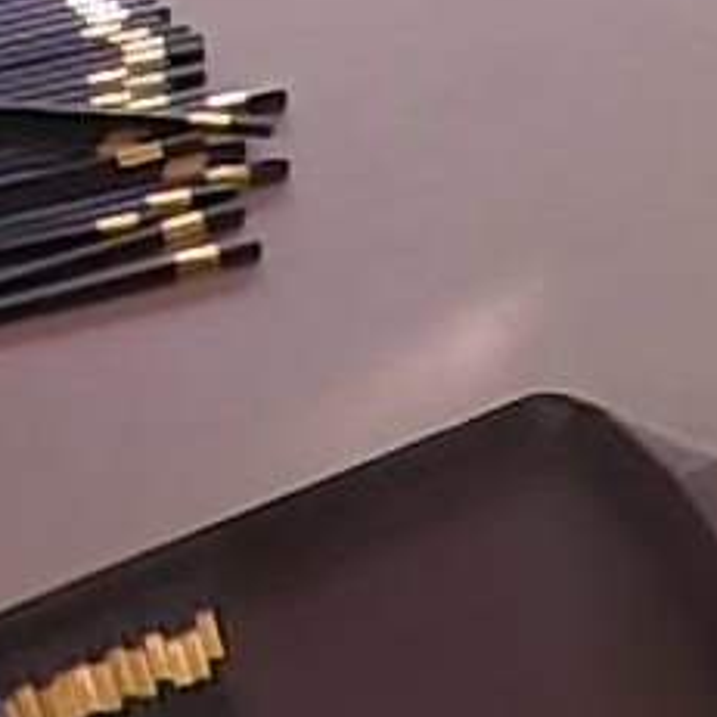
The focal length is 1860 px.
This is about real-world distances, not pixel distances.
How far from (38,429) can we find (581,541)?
0.24 m

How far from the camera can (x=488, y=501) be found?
0.76 m

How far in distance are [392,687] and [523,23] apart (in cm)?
43.9

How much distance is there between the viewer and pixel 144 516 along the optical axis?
808 mm

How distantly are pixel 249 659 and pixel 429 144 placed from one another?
35.3cm

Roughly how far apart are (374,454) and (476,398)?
2.01 inches

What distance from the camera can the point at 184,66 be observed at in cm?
87.5

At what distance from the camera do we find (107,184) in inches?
33.02

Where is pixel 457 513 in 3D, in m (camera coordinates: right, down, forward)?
(0.040, 0.063, 0.754)

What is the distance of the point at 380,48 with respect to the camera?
101.4cm

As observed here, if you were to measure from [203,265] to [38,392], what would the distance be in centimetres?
9.2

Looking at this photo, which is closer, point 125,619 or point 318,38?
point 125,619

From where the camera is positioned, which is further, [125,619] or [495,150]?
[495,150]

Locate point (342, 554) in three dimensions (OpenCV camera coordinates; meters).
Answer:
(-0.006, 0.078, 0.743)

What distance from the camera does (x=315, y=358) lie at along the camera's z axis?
2.652ft

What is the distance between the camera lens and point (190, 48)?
0.88 m

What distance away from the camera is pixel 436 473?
0.76 metres

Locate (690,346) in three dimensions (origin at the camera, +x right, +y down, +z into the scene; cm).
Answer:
(14.2, -0.5, 80.4)

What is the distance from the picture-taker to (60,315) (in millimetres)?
807

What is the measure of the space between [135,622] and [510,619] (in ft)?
0.48
